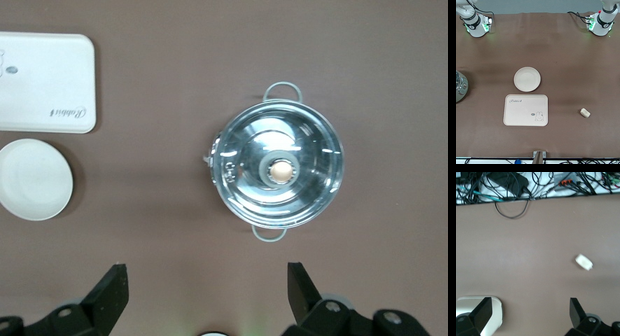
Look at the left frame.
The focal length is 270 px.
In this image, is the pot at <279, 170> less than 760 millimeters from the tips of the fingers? yes
